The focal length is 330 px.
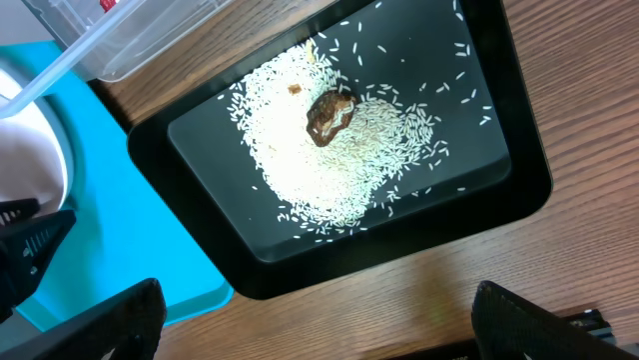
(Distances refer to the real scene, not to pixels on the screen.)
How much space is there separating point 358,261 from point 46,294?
402 millimetres

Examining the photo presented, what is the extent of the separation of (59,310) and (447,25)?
21.21 inches

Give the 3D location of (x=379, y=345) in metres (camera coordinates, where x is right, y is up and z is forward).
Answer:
(0.072, -0.190, 0.368)

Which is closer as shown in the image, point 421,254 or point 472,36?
point 472,36

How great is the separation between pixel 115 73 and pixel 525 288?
1.345 feet

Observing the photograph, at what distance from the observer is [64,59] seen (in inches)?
6.16

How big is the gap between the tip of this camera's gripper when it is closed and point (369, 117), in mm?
179

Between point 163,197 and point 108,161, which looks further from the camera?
point 108,161

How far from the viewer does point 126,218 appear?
33.0cm

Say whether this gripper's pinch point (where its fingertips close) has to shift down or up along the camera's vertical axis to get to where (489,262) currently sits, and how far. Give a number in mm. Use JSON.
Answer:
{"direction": "down", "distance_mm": 42}

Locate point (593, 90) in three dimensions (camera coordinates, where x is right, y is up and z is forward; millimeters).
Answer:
(192, 61, 223)

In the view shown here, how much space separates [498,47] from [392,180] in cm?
12.0

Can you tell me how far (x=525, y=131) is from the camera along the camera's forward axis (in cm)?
21.6

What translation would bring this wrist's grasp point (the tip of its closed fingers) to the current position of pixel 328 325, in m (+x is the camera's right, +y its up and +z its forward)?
(0.014, -0.130, 0.270)

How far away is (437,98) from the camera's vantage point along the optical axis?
0.237 metres

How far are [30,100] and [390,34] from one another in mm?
217

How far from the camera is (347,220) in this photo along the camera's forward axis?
0.964ft

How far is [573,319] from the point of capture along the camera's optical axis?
0.311 m

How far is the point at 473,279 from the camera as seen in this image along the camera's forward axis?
30.9cm

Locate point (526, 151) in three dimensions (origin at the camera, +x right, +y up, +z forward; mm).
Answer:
(150, 19, 229)

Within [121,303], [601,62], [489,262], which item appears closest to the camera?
[121,303]

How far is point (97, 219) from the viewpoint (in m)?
0.336

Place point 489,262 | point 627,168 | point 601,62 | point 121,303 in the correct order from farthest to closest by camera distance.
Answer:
point 489,262 > point 627,168 > point 601,62 > point 121,303

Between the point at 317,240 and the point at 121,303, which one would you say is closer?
the point at 121,303

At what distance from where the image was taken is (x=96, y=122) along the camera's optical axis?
0.933 ft

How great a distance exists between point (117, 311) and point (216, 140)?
0.706ft

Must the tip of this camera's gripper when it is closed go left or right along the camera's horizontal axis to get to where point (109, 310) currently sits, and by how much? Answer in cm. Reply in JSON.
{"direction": "left", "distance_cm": 4.7}
